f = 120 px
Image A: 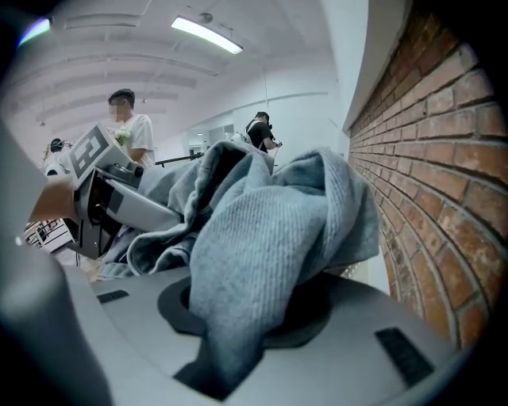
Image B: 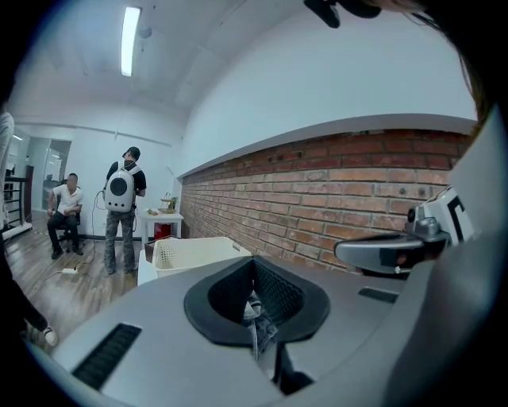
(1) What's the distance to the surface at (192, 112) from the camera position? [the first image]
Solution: About 3.32 m.
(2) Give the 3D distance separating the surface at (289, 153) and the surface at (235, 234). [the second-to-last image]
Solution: About 2.61 m.
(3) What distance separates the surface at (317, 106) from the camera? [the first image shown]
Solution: About 1.66 m.
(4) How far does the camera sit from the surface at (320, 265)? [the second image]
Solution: About 0.45 m.
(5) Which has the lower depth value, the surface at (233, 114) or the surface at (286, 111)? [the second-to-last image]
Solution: The surface at (286, 111).
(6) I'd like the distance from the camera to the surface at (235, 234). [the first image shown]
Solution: About 0.06 m.
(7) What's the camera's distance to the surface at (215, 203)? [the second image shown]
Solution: About 1.17 m.
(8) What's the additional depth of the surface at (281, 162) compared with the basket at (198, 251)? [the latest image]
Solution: About 0.11 m.
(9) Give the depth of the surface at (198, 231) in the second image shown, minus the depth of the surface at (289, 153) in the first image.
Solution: -0.88 m.
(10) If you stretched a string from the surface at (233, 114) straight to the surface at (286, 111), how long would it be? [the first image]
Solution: About 1.36 m.
